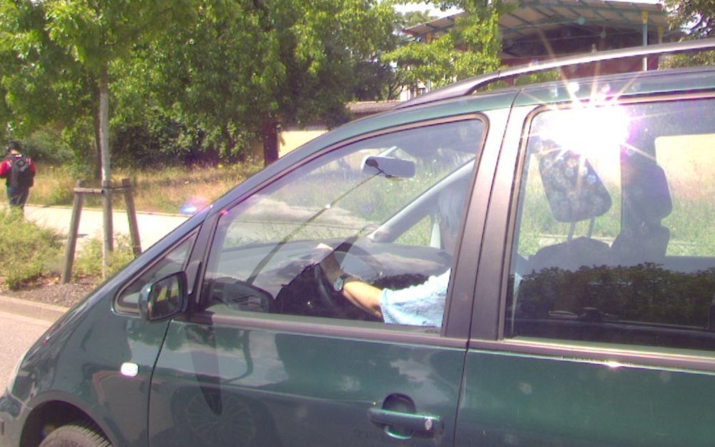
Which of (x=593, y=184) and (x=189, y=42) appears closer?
(x=593, y=184)

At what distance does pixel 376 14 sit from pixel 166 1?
968 cm

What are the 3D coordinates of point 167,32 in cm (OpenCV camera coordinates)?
(-228, -223, 843)

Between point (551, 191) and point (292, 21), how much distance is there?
20.2 meters

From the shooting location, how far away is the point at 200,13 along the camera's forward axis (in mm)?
8648

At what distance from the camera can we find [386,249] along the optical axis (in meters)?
3.41

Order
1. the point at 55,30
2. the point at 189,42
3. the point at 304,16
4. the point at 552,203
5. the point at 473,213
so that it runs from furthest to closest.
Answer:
the point at 189,42 > the point at 304,16 > the point at 55,30 > the point at 473,213 > the point at 552,203

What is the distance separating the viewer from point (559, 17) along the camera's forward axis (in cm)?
4691

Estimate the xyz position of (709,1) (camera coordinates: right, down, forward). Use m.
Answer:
(7.36, -4.44, 13.75)

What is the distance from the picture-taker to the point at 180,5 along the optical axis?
8209 mm

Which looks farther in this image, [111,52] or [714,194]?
[111,52]

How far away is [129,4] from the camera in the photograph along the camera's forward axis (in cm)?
733

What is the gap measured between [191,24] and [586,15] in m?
41.4

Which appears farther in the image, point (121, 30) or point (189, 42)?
point (189, 42)

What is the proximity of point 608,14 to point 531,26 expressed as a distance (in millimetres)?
5236

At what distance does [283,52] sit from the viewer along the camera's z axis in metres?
20.4

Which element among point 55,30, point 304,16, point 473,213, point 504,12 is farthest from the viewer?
point 304,16

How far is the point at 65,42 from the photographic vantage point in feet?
23.8

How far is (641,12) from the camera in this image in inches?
1508

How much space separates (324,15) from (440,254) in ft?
47.8

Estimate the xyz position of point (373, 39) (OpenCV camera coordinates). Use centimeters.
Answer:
(44, -473, 1833)

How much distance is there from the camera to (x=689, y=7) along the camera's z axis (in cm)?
1391

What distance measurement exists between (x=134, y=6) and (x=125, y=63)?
5.64 feet
